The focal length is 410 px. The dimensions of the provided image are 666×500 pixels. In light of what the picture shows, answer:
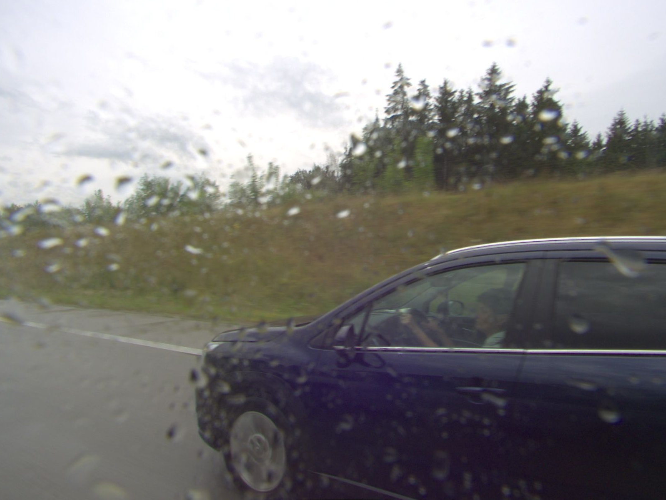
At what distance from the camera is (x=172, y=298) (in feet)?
57.0

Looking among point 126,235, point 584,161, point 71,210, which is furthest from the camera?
point 584,161

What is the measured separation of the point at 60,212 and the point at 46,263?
18.2 metres

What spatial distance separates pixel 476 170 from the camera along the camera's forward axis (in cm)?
4802

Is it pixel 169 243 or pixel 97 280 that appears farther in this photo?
pixel 169 243

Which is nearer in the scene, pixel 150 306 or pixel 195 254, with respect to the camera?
pixel 150 306

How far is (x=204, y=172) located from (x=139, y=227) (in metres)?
7.56

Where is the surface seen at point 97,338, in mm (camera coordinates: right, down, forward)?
(-4639, 1681, 8126)

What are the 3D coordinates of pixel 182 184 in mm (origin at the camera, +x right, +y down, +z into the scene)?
(-11416, -4744, 31331)

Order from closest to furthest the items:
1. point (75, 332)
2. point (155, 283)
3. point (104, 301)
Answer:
point (75, 332)
point (104, 301)
point (155, 283)

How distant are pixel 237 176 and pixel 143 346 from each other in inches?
859

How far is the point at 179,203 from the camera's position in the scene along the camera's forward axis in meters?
31.7

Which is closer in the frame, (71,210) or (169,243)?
(169,243)

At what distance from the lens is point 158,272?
20.6 metres

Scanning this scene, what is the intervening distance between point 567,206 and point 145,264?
19.8 meters

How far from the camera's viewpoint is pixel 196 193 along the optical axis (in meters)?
29.9

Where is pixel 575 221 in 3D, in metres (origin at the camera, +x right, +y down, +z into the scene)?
(7.67, -0.86, 12.78)

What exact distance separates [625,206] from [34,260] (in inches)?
1366

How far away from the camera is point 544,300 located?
7.64 ft

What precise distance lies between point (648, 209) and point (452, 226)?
584 centimetres

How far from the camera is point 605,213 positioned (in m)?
12.7

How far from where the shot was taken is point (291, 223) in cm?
1995

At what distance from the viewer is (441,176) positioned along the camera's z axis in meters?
50.8
